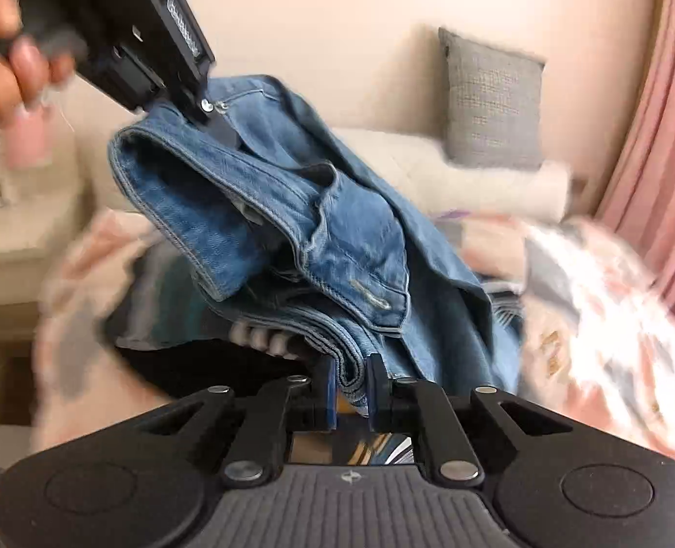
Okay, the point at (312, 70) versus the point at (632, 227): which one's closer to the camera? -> The point at (312, 70).
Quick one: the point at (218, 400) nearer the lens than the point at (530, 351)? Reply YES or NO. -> YES.
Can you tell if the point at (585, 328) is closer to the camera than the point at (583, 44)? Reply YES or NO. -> YES.
